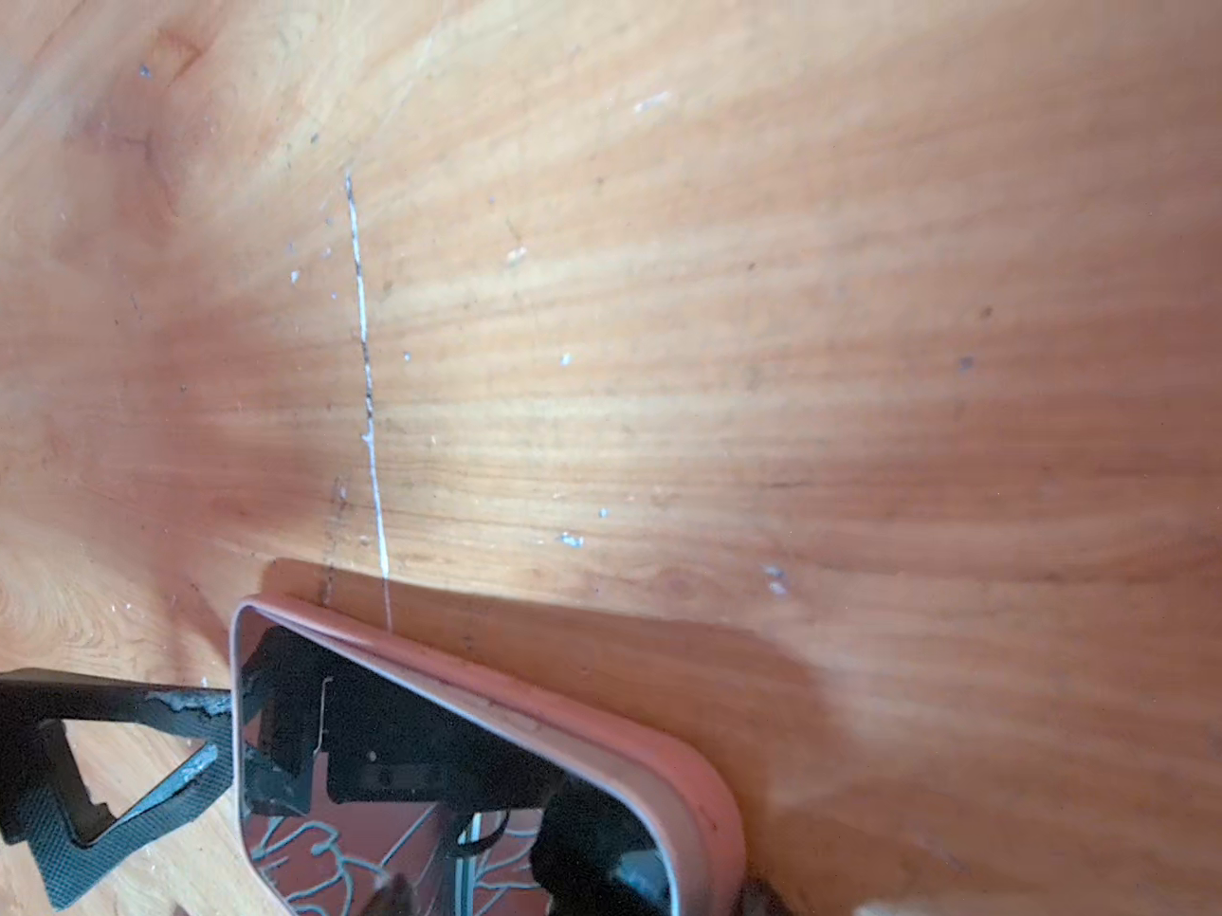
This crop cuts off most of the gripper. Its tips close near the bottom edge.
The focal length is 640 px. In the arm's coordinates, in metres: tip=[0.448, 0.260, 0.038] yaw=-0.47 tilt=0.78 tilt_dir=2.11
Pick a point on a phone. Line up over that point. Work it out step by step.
Phone: pixel (553, 823)
Where the gripper would land: (584, 900)
Error right in the image ≈ -0.007 m
Error up in the image ≈ 0.009 m
Image right, in the arm's axes = (cos(yaw), sin(yaw)) = (cos(-0.47), sin(-0.47)) = (0.892, -0.453)
Image up, in the arm's axes = (-sin(yaw), cos(yaw)) = (0.453, 0.892)
Move = error right × image right + error up × image up = -0.007 × (0.892, -0.453) + 0.009 × (0.453, 0.892) = (-0.002, 0.011) m
Goal = tip + move = (0.448, 0.260) + (-0.002, 0.011) = (0.446, 0.271) m
Length of the move = √((-0.002)² + 0.011²) = 0.011 m
Lined up before moving (within 0.02 m)? 0.011 < 0.02, so yes
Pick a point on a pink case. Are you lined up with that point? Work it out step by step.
Pink case: pixel (647, 768)
Where the gripper would land: (584, 900)
Error right in the image ≈ 0.008 m
Error up in the image ≈ 0.020 m
Image right, in the arm's axes = (cos(yaw), sin(yaw)) = (cos(-0.47), sin(-0.47)) = (0.892, -0.453)
Image up, in the arm's axes = (-sin(yaw), cos(yaw)) = (0.453, 0.892)
Move = error right × image right + error up × image up = 0.008 × (0.892, -0.453) + 0.020 × (0.453, 0.892) = (0.016, 0.014) m
Goal = tip + move = (0.448, 0.260) + (0.016, 0.014) = (0.464, 0.274) m
Length of the move = √(0.016² + 0.014²) = 0.021 m
Lined up (within 0.02 m)? 0.021 ≥ 0.02, so no
